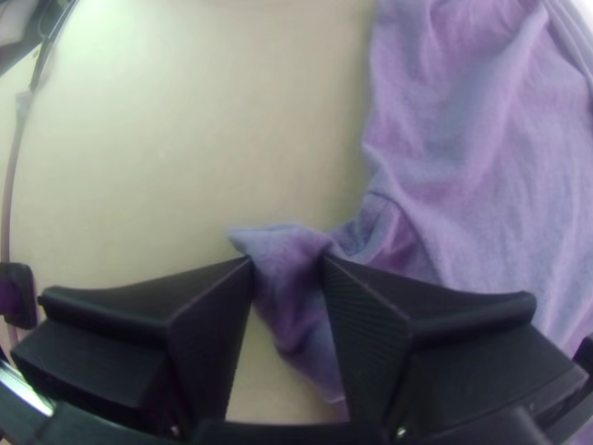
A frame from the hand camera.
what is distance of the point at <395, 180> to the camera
Around 111 millimetres.
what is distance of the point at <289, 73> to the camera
Around 133 millimetres.
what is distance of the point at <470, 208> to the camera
Around 111 millimetres.
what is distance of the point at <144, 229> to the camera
Around 125 millimetres.
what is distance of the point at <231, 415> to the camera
Around 111 millimetres.
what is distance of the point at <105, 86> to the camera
Around 140 millimetres.
